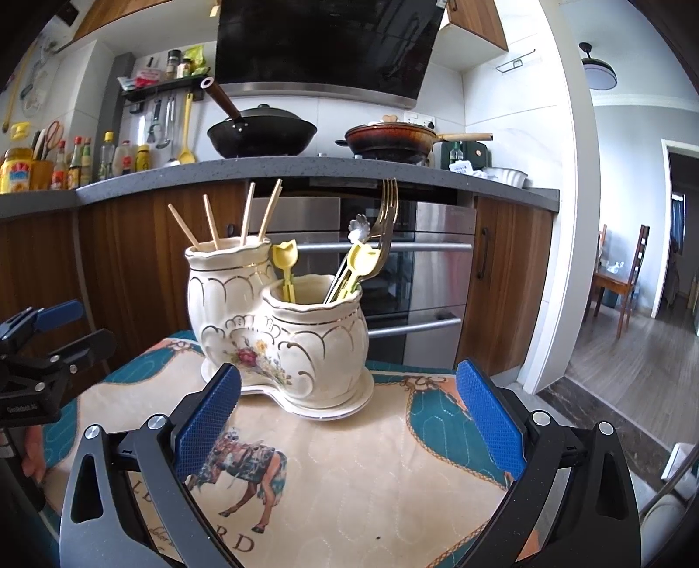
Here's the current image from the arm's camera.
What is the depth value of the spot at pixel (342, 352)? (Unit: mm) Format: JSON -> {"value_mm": 195}
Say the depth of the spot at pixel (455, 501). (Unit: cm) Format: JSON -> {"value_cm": 13.2}
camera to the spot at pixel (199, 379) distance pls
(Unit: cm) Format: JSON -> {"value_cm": 25.9}
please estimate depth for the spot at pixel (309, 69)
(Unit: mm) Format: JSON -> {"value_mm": 806}
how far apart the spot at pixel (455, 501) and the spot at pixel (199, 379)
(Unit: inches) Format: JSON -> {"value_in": 10.9}
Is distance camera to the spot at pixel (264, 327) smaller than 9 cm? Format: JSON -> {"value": false}
